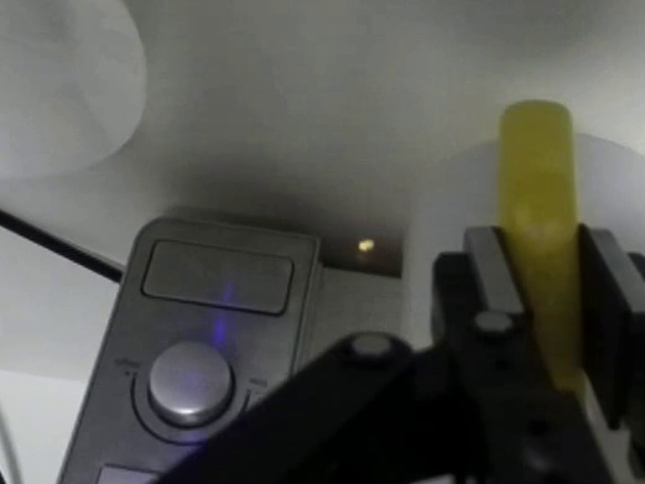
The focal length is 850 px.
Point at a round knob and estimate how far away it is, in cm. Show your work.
Pixel: (191, 373)
Edges: (190, 342), (190, 427)
Span in the image = 427 - 342 = 85 px
Physical span ≈ 3.1 cm
Distance = focal length · physical span / span in the image = 850 · 3.1 / 85 = 31.0 cm
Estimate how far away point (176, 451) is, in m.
0.312
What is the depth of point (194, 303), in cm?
34.4
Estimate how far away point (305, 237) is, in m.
0.366
